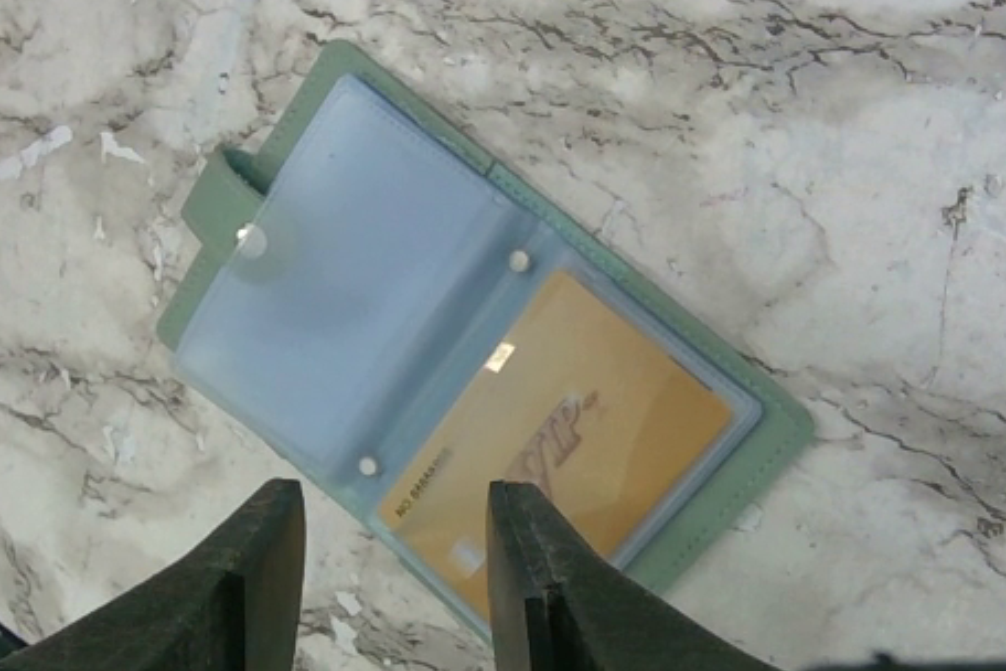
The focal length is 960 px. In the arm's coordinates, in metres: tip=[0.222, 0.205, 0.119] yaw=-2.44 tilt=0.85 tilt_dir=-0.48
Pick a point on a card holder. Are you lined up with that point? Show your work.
Card holder: pixel (327, 296)
Spot straight below the gripper: (563, 412)
Error right in the image ≈ -0.061 m
Error up in the image ≈ 0.028 m
Image right, in the arm's axes = (cos(yaw), sin(yaw)) = (cos(-2.44), sin(-2.44)) = (-0.764, -0.645)
Image up, in the arm's axes = (-sin(yaw), cos(yaw)) = (0.645, -0.764)
Move = error right · image right + error up · image up = -0.061 · (-0.764, -0.645) + 0.028 · (0.645, -0.764) = (0.065, 0.018) m
New position = tip + move = (0.222, 0.205) + (0.065, 0.018) = (0.287, 0.223) m
Distance to move = √(0.065² + 0.018²) = 0.067 m
Lined up (within 0.02 m)? 0.067 ≥ 0.02, so no
